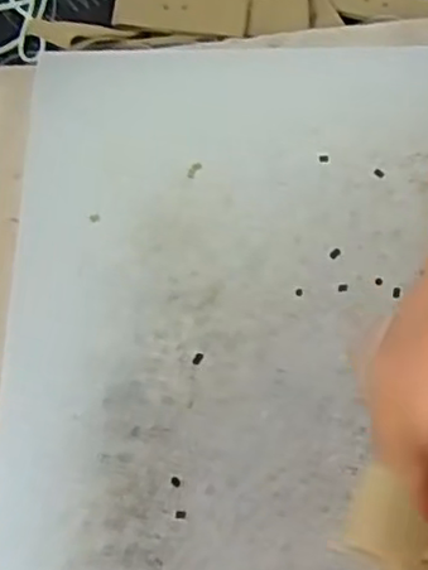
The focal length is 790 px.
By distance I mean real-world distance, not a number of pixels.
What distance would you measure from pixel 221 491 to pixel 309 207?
106 mm

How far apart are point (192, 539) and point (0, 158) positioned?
175mm

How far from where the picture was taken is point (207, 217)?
0.288 meters

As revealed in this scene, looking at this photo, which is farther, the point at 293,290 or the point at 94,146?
the point at 94,146

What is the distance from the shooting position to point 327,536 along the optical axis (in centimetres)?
24.2

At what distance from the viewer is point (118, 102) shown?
0.310m

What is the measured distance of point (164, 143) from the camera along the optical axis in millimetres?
301

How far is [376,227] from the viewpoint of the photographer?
0.924 ft

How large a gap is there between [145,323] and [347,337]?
0.070 m

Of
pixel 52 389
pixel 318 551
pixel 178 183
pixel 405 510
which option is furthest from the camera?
pixel 178 183

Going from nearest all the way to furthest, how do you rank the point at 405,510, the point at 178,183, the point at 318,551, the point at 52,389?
the point at 405,510 → the point at 318,551 → the point at 52,389 → the point at 178,183

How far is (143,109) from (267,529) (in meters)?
0.164

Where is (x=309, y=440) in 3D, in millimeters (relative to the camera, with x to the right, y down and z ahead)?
(31, 51, 254)

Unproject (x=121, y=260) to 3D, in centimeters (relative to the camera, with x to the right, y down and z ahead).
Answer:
(-3.3, -0.9, 28.3)

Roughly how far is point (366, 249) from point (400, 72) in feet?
0.253

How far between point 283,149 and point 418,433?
0.163 m

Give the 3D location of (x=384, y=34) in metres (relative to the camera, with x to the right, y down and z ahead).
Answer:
(0.075, -0.110, 0.340)

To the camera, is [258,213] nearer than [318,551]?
No

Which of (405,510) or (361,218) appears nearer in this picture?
(405,510)

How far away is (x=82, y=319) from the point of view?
276 mm

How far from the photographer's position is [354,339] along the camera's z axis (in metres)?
0.265

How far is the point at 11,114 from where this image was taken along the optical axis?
335mm

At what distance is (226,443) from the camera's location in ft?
0.839
